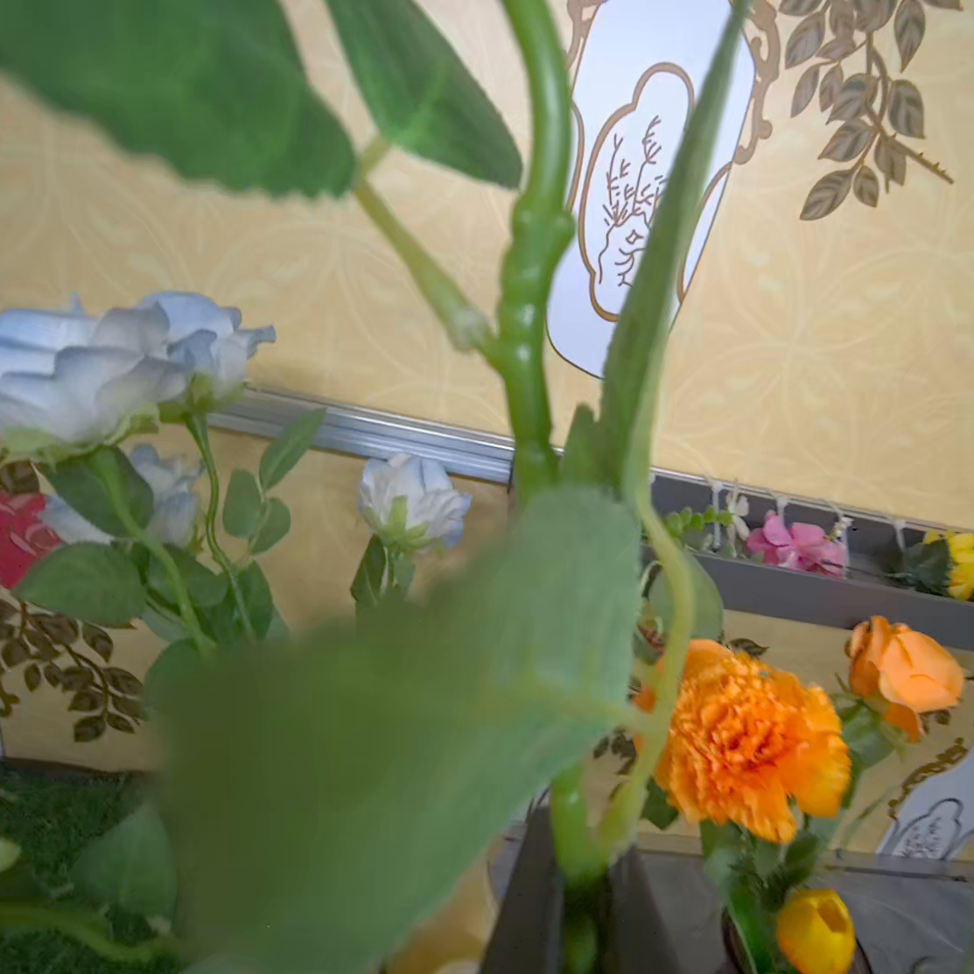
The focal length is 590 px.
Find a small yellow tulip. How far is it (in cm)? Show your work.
Position in the image: (817, 931)
Edges: (777, 936), (855, 936)
Size in pixels = 855 - 777 = 78 px
Actual size ≈ 3.6 cm
Depth = focal length × actual size / size in pixels = 590 × 3.6 / 78 = 27.2 cm
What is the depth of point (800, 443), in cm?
52.9
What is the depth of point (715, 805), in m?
0.211
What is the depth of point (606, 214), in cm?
44.2
